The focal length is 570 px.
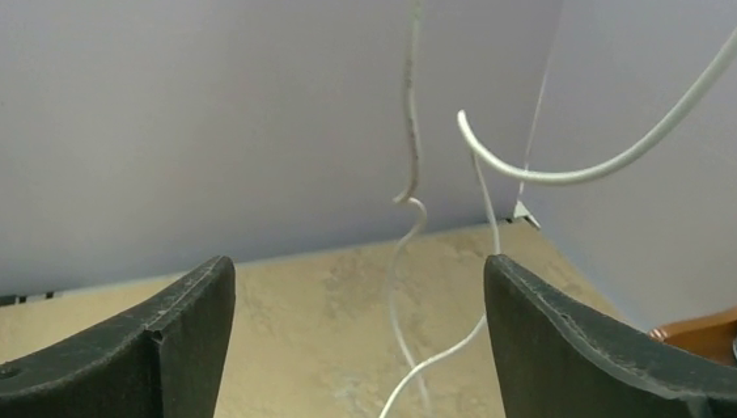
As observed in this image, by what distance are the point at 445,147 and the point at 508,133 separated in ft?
0.32

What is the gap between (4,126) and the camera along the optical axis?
59.8 cm

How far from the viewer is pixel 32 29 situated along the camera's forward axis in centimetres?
55.7

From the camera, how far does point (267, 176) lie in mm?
726

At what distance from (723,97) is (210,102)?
0.53m

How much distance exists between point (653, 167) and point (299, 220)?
0.44m

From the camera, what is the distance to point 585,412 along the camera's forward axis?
0.271 ft

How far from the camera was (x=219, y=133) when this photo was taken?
2.219 feet

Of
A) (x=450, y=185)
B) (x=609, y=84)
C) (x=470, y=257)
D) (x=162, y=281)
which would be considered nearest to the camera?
(x=609, y=84)

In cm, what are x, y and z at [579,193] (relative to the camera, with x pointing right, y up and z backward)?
(27.4, 2.1, -74.1)

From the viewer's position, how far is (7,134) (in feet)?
1.97

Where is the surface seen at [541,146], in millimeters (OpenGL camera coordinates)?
(247, 90, -814)

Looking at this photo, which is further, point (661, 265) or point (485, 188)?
point (485, 188)

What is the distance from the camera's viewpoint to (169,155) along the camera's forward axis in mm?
671

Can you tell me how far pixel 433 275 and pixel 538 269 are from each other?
0.466 ft

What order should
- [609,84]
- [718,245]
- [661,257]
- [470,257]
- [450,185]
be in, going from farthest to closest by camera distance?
[450,185]
[470,257]
[609,84]
[661,257]
[718,245]

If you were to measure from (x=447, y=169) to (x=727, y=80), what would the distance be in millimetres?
372

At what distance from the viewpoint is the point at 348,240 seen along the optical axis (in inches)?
32.45

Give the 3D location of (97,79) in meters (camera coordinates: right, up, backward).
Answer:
(-0.290, 0.138, -0.601)

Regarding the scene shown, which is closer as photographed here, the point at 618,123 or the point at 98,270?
the point at 618,123

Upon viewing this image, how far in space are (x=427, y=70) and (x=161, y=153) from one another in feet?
1.12

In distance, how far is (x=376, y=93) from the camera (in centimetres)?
71.3

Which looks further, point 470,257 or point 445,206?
point 445,206
